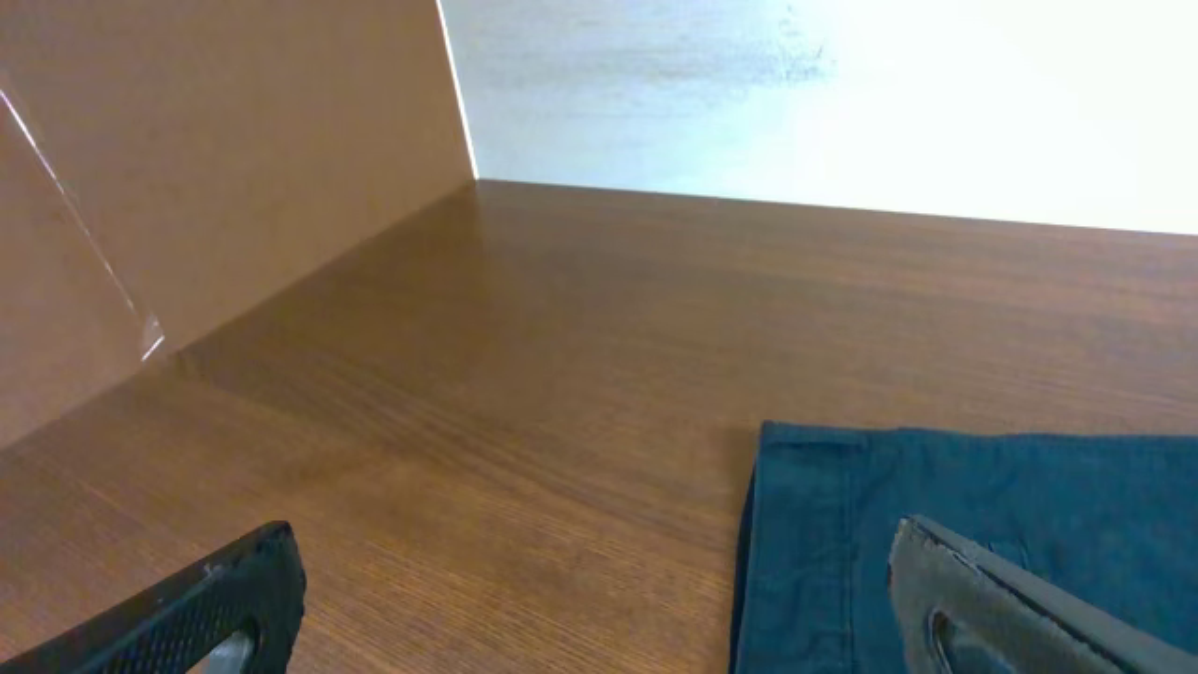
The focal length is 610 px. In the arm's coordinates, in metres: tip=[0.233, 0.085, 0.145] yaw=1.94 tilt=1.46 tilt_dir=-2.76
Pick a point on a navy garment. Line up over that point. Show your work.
Navy garment: at (1079, 504)
Where the gripper would land: below the image
Error right in the image: about 0.204 m
Error up in the image: about 0.131 m
Image right, in the arm's axes = (cos(yaw), sin(yaw)) = (cos(1.94), sin(1.94)) = (-0.361, 0.933)
Image up, in the arm's axes = (-sin(yaw), cos(yaw)) = (-0.933, -0.361)
Move = error right * image right + error up * image up = 0.204 * (-0.361, 0.933) + 0.131 * (-0.933, -0.361) = (-0.196, 0.143) m
Target = tip + move = (0.233, 0.085) + (-0.196, 0.143) = (0.037, 0.228) m
Length of the move = sqrt((-0.196)^2 + 0.143^2) = 0.243 m
Already lined up (within 0.02 m)? 0.243 >= 0.02, so no
